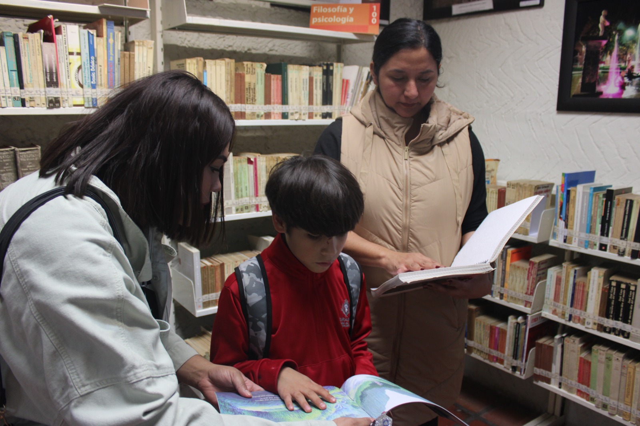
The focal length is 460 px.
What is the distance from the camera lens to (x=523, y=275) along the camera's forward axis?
236cm

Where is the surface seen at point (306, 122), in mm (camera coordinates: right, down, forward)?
(-72, -473, 2414)

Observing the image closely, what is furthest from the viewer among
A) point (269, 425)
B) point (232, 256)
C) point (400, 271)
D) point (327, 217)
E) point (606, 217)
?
point (232, 256)

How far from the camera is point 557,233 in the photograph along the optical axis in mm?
2195

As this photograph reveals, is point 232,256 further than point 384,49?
Yes

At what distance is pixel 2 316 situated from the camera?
630 millimetres

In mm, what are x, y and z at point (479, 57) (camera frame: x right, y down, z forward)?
(961, -937, 2787)

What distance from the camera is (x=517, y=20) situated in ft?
8.40

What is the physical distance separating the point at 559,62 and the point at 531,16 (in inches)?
12.2

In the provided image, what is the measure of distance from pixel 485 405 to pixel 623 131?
167 centimetres

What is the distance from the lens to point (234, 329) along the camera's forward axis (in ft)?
3.43

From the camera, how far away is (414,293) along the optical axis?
1484mm

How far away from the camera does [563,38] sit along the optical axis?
7.65 feet

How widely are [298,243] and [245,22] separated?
1.50 m

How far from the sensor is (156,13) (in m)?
2.09

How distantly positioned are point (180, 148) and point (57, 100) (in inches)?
51.9

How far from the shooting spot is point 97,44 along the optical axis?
5.95ft

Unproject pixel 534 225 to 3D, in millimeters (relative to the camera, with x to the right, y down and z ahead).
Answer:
(1073, 65, 2314)

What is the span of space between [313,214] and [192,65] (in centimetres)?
133

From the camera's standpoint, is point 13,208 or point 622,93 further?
point 622,93

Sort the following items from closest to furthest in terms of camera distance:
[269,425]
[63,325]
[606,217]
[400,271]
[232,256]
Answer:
[63,325]
[269,425]
[400,271]
[606,217]
[232,256]

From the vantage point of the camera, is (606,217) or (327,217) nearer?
(327,217)

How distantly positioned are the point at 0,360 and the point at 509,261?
2.27 meters
